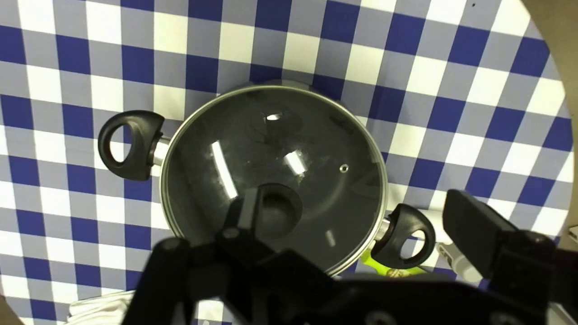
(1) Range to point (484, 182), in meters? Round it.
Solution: Around 0.47 m
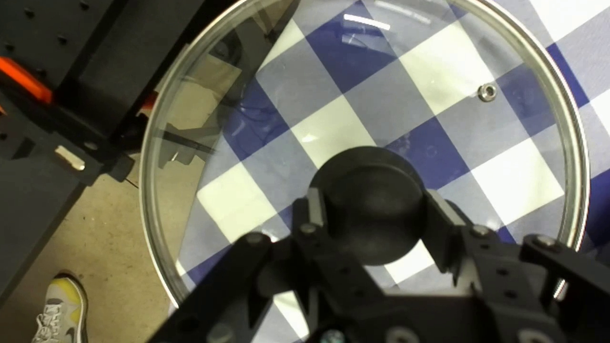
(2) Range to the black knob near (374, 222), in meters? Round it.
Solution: Around 0.15 m
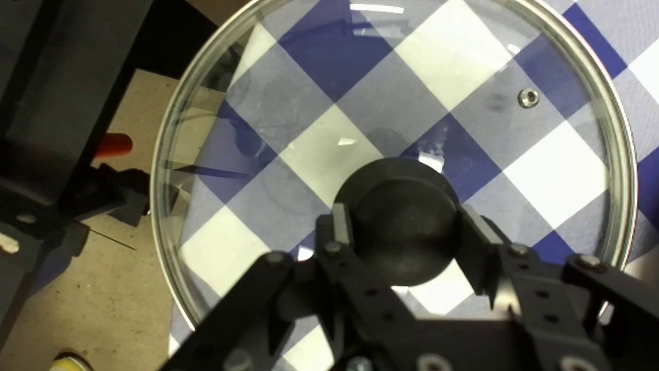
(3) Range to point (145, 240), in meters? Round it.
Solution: Around 1.14 m
